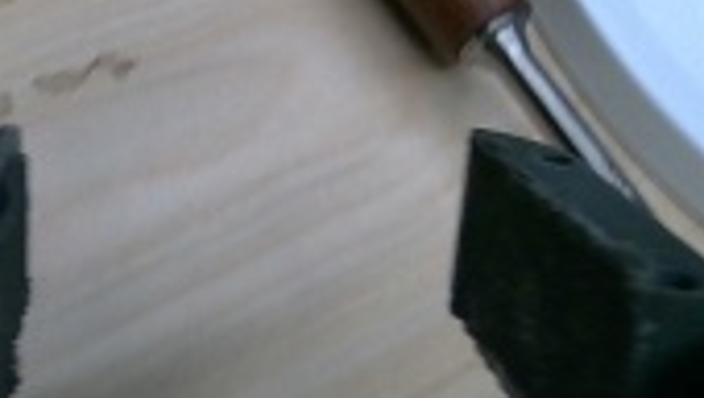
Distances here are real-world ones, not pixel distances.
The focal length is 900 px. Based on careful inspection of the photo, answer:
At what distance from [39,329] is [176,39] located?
58mm

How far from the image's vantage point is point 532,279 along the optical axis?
0.299 feet

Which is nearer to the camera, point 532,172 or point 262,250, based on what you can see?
point 532,172

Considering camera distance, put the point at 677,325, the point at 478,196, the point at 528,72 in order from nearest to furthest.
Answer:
the point at 677,325
the point at 478,196
the point at 528,72

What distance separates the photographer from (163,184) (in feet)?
0.486

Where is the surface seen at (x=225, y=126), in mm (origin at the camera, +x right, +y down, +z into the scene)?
(-22, -13, 156)

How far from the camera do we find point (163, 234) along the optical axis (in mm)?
145

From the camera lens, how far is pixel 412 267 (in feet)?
0.511

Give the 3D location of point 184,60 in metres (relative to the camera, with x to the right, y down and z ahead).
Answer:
(-0.030, -0.025, 0.158)

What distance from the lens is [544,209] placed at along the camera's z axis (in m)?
0.089

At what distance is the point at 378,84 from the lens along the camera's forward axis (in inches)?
6.61

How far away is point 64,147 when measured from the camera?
14.5 centimetres

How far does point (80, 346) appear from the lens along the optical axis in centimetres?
13.4

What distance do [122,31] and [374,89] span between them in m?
0.047

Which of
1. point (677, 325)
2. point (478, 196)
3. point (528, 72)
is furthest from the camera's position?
point (528, 72)

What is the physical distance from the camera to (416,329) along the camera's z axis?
15.1 cm

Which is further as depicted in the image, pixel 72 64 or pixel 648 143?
pixel 648 143

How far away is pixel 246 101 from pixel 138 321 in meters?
0.044

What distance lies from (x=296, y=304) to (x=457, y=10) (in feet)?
0.190

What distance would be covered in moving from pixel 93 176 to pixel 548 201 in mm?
83

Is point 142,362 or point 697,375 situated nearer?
point 697,375

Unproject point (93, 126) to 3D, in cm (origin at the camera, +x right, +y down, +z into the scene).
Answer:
(-4.4, -1.2, 14.9)
